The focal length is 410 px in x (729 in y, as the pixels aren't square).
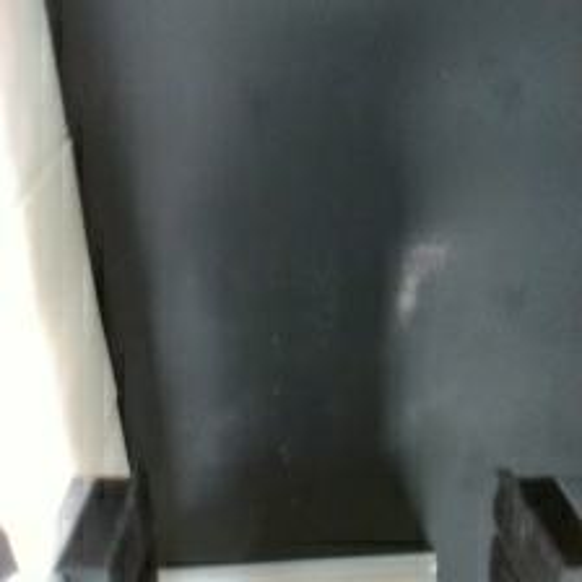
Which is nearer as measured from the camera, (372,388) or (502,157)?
(502,157)

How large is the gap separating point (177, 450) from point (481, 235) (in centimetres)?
10.8

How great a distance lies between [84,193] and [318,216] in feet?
0.218

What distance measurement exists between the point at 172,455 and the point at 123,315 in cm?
3.5

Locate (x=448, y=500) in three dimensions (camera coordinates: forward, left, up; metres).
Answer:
(0.157, -0.058, -0.046)

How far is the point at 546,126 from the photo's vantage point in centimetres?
11.4

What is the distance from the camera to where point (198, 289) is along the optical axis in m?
0.126

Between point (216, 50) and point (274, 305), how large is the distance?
46 mm

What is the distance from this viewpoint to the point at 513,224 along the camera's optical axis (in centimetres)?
12.3

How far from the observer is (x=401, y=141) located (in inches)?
4.48

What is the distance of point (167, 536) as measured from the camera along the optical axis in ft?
0.520

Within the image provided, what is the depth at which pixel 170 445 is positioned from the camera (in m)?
0.145

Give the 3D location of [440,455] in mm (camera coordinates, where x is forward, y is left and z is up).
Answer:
(150, -53, -35)

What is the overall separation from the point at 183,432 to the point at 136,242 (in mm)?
43

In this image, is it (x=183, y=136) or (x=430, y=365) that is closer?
(x=183, y=136)

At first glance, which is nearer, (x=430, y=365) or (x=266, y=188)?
(x=266, y=188)

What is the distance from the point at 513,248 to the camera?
0.125 meters

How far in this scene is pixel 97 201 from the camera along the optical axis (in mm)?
117

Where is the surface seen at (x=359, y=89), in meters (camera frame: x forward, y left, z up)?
(0.109, -0.017, 0.029)

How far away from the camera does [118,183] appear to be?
11.5 centimetres

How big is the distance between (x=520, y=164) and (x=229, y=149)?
8.2 centimetres
